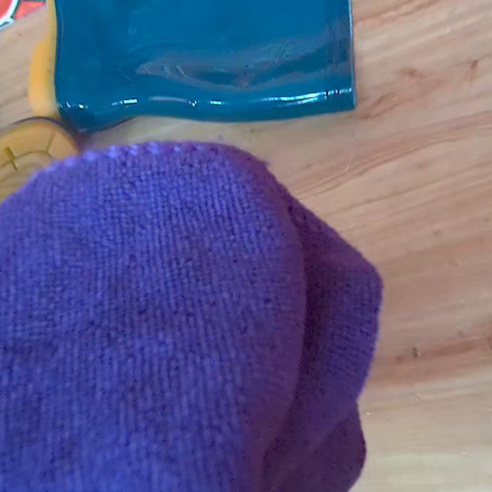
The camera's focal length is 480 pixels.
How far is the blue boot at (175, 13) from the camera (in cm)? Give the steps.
Physical size ≈ 25.5 cm
Endpoints: (48, 13), (350, 13)
Apparent size = 350 - 48 = 302 px
Depth = focal length · physical size / apparent size = 480 · 25.5 / 302 = 40.5 cm
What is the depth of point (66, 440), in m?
0.065
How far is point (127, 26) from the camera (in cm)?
42.0
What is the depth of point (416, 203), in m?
0.309
